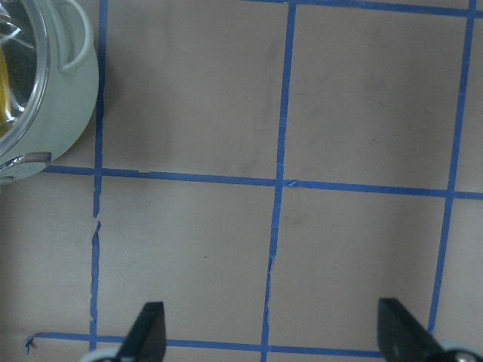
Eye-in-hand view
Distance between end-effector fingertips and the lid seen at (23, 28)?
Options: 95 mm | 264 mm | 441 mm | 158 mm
441 mm
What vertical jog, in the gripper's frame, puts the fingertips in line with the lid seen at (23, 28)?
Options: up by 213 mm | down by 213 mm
up by 213 mm
